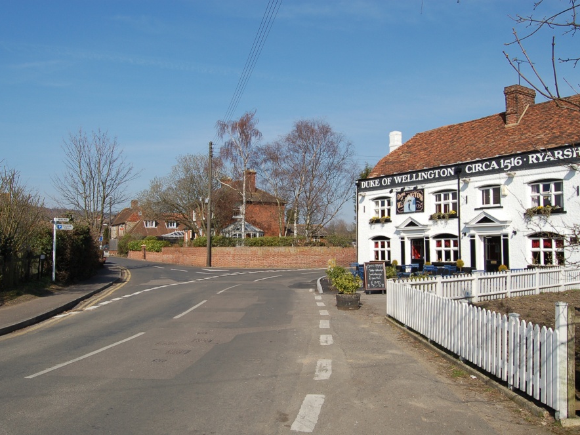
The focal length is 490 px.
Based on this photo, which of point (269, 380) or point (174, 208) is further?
point (174, 208)

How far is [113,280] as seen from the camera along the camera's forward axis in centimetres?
2666

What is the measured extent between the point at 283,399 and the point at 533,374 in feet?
10.0

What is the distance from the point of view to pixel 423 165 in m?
28.6

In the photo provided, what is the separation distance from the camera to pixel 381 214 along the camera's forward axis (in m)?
31.0

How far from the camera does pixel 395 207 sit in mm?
29621

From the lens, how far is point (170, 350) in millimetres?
9231

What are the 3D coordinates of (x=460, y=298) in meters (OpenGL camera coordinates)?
(4.85, -2.30, -14.14)

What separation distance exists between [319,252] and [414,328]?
105ft

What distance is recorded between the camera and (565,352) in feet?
17.8

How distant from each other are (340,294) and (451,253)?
1320 cm

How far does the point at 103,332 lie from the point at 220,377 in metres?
5.18

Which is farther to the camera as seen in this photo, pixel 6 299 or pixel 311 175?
pixel 311 175

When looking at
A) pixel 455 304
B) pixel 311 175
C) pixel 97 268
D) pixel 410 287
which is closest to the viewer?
pixel 455 304

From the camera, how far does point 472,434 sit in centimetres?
519

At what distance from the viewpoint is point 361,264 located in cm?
2711

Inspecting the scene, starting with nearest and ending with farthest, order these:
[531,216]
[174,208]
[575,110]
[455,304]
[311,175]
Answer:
[575,110] < [455,304] < [531,216] < [311,175] < [174,208]

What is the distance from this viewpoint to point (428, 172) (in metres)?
27.5

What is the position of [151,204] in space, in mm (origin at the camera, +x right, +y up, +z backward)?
(-15494, 1464, -54852)

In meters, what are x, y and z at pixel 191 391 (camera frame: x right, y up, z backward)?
(-1.32, -2.32, -6.57)

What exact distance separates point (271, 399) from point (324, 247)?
36.9 m

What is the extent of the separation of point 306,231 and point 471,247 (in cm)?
2236

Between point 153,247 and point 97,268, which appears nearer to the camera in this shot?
point 97,268
